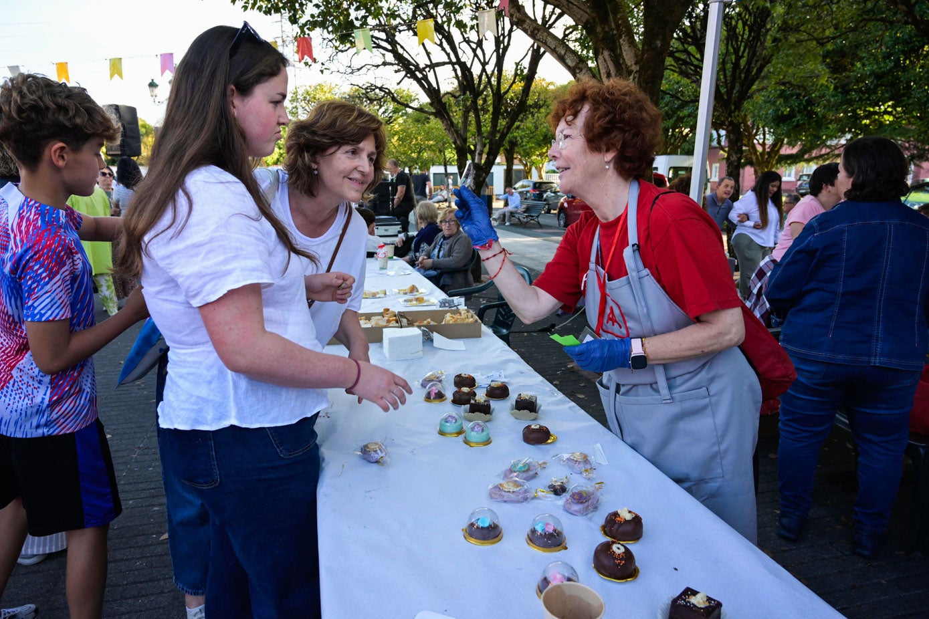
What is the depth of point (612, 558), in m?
1.187
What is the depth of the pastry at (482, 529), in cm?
131.7
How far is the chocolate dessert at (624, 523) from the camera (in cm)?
130.1
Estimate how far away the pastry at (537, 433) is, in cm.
182.5
